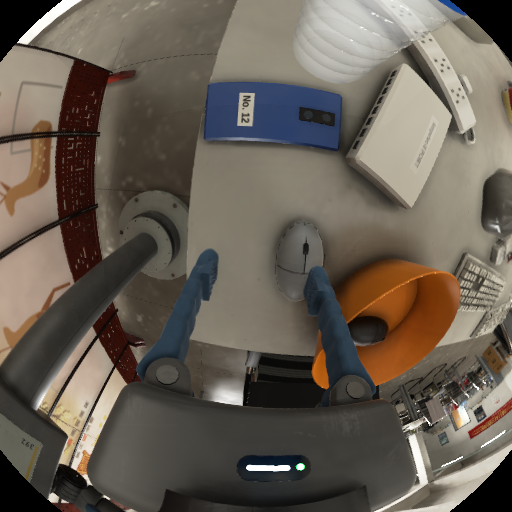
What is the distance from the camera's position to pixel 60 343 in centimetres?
28.8

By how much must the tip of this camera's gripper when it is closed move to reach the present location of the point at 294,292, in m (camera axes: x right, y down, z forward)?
(0.041, 0.028, 0.056)

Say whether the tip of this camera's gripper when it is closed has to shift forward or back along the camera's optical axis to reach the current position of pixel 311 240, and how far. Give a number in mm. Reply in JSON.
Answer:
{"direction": "forward", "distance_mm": 31}

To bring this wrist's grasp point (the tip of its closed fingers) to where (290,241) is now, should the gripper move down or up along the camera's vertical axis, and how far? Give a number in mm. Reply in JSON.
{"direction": "up", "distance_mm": 33}

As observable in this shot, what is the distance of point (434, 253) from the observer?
0.233 meters

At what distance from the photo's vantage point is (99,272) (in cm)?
52.8

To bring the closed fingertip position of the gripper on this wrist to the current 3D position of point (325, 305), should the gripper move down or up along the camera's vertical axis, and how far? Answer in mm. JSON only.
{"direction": "down", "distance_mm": 18}

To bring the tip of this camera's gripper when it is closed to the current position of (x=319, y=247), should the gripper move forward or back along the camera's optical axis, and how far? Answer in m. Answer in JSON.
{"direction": "forward", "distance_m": 0.037}

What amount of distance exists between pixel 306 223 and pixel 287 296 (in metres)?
0.097

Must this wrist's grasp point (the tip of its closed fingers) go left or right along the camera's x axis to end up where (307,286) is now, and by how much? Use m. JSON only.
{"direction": "right", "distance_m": 0.041}

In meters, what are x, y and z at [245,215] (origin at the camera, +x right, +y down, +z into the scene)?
(-0.012, -0.048, 0.224)

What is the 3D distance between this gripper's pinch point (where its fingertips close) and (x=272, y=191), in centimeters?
9.7

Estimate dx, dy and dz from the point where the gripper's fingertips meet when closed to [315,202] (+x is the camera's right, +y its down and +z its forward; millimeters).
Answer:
(63, -79, 37)

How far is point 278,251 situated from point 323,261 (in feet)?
0.188

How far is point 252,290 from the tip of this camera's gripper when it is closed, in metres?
0.101

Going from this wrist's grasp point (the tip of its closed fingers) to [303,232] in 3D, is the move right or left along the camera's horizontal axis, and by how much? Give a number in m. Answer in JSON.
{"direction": "right", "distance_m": 0.046}

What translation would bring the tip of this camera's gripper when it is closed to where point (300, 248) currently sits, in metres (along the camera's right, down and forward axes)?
(0.042, -0.025, 0.031)

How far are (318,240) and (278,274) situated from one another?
2.51 inches

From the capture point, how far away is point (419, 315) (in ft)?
0.857

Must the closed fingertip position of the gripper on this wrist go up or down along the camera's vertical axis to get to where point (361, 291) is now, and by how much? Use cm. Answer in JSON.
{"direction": "down", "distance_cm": 2.4}
